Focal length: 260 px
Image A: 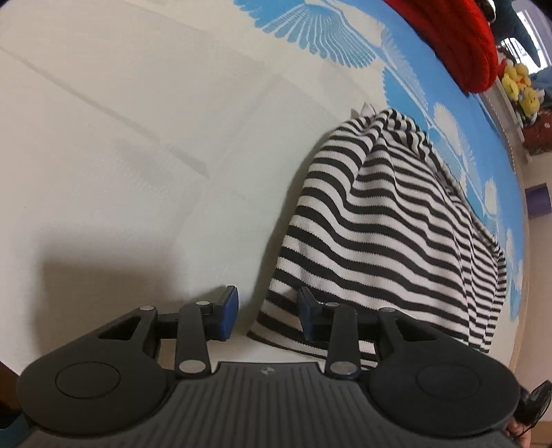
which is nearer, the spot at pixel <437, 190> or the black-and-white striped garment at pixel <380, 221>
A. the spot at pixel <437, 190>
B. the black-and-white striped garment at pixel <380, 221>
B. the black-and-white striped garment at pixel <380, 221>
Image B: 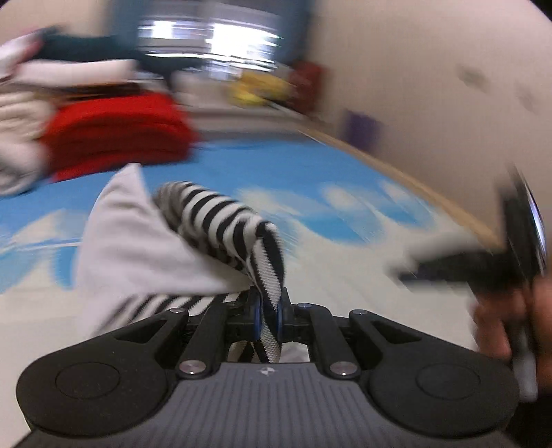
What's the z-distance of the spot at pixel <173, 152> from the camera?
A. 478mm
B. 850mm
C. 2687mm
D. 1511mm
B. 850mm
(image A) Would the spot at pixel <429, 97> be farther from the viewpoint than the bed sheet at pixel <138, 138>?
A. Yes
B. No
A. Yes
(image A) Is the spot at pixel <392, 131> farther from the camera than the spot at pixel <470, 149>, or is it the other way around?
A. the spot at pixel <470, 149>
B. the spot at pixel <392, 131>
A. the spot at pixel <470, 149>
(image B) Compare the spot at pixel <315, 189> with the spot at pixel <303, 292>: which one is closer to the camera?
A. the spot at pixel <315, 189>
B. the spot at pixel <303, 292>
B. the spot at pixel <303, 292>
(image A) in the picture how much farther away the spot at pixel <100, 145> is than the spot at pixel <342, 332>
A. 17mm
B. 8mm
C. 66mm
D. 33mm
C. 66mm
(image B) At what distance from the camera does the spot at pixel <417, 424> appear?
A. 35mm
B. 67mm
A. 35mm
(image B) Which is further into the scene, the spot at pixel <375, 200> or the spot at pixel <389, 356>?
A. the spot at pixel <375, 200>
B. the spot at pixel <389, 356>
A. the spot at pixel <375, 200>
